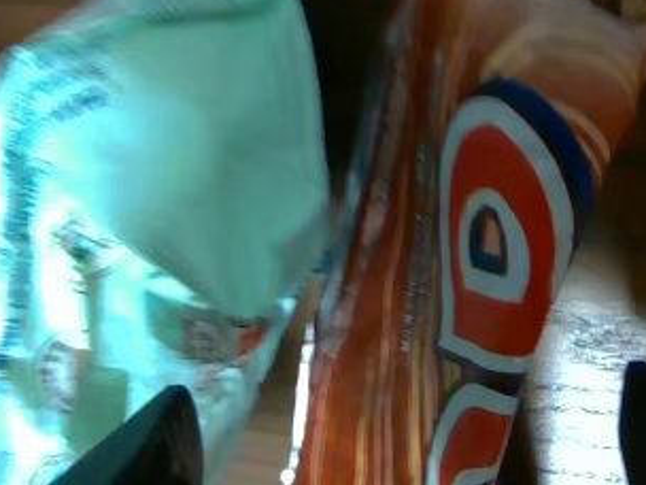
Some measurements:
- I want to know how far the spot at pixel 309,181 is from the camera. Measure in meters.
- The spot at pixel 309,181 sits about 0.097 m away.
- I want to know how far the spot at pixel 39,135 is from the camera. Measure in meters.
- The spot at pixel 39,135 sits about 0.080 m away.
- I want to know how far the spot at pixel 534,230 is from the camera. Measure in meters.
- The spot at pixel 534,230 sits about 0.072 m away.
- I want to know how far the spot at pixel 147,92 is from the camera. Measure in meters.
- The spot at pixel 147,92 sits about 0.077 m away.
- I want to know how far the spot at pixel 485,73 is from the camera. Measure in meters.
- The spot at pixel 485,73 sits about 0.074 m away.
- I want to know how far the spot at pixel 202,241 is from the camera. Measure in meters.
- The spot at pixel 202,241 sits about 0.089 m away.
